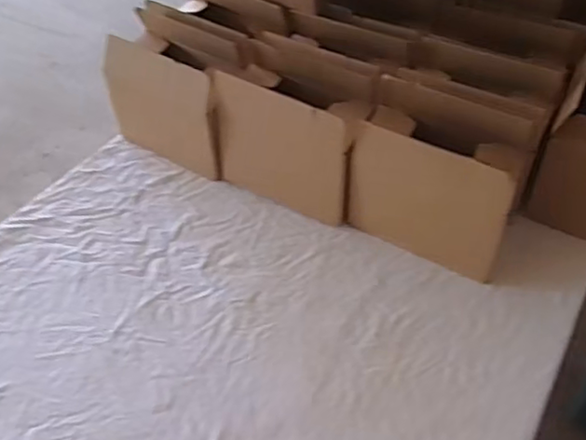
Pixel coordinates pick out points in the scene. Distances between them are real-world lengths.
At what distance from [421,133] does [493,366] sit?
0.345 meters

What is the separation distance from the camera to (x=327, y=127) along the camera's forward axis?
872mm

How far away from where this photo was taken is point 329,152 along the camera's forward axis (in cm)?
91.3

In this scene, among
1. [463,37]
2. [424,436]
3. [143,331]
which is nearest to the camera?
[424,436]

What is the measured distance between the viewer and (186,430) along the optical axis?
0.788m

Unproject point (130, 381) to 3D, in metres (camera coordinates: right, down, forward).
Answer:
(-0.213, 0.209, 0.830)

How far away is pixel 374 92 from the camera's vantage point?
940 millimetres

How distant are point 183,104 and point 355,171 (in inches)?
11.82

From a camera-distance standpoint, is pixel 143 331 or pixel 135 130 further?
pixel 135 130

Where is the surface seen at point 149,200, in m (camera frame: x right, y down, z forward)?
(-0.246, -0.034, 1.056)

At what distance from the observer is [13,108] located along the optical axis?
7.734 ft

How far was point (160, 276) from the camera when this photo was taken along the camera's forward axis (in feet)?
3.115

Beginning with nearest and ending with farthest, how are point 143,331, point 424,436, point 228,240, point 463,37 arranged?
point 424,436 < point 143,331 < point 228,240 < point 463,37

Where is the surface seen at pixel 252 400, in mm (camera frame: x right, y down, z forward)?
(-53, 228, 816)

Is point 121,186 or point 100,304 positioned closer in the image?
point 100,304

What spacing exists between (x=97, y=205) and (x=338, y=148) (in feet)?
1.425

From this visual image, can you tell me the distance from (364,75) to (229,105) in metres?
0.215

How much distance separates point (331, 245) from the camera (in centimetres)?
98.8

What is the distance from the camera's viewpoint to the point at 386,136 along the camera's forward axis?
2.789 feet

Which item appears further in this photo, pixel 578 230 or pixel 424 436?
pixel 578 230

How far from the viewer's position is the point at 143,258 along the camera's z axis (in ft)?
3.197

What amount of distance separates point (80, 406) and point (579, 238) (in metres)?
0.800

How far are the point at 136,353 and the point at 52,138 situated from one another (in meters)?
1.770
